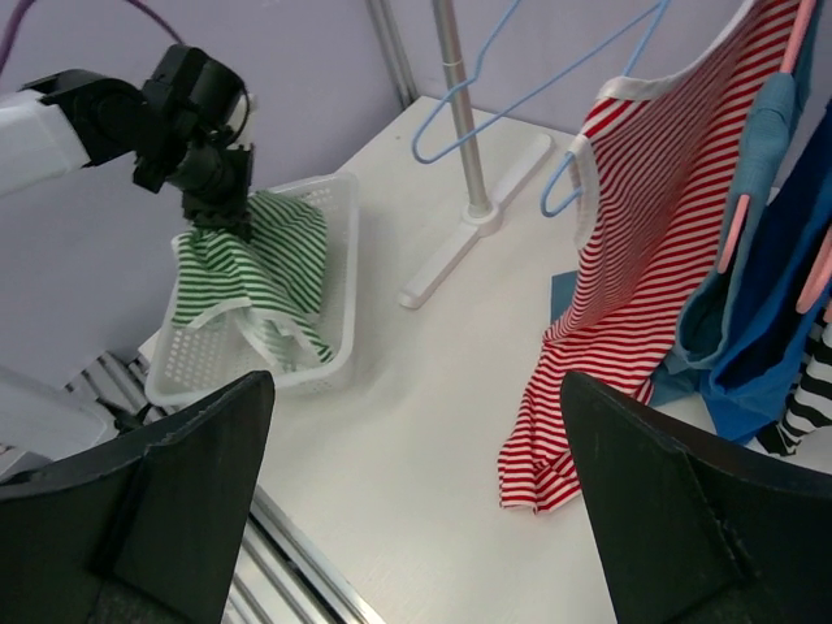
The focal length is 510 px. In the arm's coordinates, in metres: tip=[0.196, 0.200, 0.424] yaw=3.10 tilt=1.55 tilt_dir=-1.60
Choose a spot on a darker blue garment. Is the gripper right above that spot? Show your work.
Darker blue garment: pixel (746, 386)
Going straight down, the gripper lands at: (540, 610)
Offset right in the picture ~ 0.177 m
Offset up in the picture ~ 0.108 m
Picture right, in the arm's axes = (cos(yaw), sin(yaw)) = (cos(3.10), sin(3.10)) = (-0.999, 0.042)
Picture up, in the arm's axes = (-sin(yaw), cos(yaw)) = (-0.042, -0.999)
Move = offset right * picture right + offset up * picture up = 0.177 * (-0.999, 0.042) + 0.108 * (-0.042, -0.999) = (-0.181, -0.100) m
Target = tip + move = (0.196, 0.200) + (-0.181, -0.100) = (0.015, 0.100) m
Distance to move = sqrt((-0.181)**2 + (-0.100)**2) = 0.207 m
Lined up (within 0.02 m)? 0.207 >= 0.02, so no
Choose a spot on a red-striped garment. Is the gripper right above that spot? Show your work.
Red-striped garment: pixel (657, 143)
Going straight down, the gripper lands at: (540, 610)
Offset right in the picture ~ 0.142 m
Offset up in the picture ~ 0.239 m
Picture right, in the arm's axes = (cos(yaw), sin(yaw)) = (cos(3.10), sin(3.10)) = (-0.999, 0.042)
Picture up, in the arm's axes = (-sin(yaw), cos(yaw)) = (-0.042, -0.999)
Move = offset right * picture right + offset up * picture up = 0.142 * (-0.999, 0.042) + 0.239 * (-0.042, -0.999) = (-0.152, -0.233) m
Target = tip + move = (0.196, 0.200) + (-0.152, -0.233) = (0.044, -0.033) m
Distance to move = sqrt((-0.152)**2 + (-0.233)**2) = 0.278 m
Lined up (within 0.02 m)? 0.278 >= 0.02, so no
